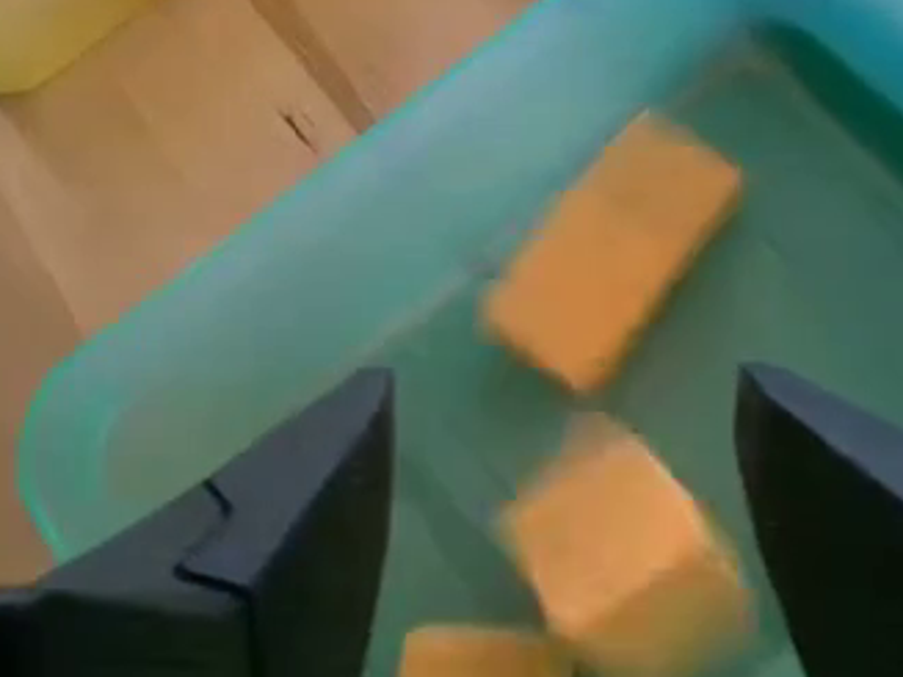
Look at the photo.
**Question:** I need the offset from my fingertips to the orange cube at pixel (622, 554) along my own left/right, up/down and forward/back axes. Measure in m.
**Answer:** right 0.013, down 0.052 and forward 0.036

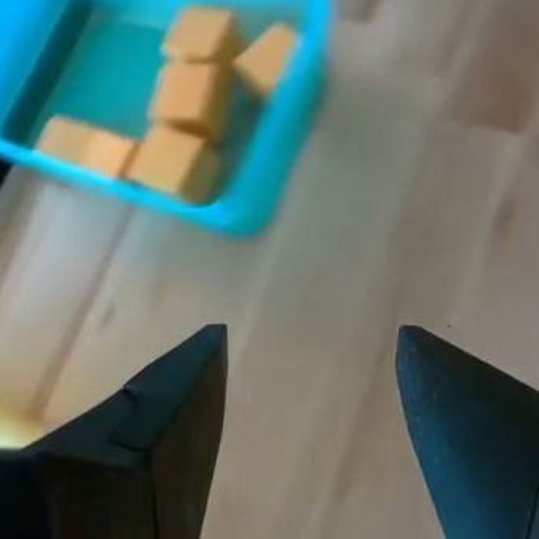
**Question:** I need the offset from my fingertips to the teal bin at pixel (54, 51) along my own left/right, up/down and forward/back axes. Measure in m.
**Answer:** left 0.147, up 0.071 and forward 0.245

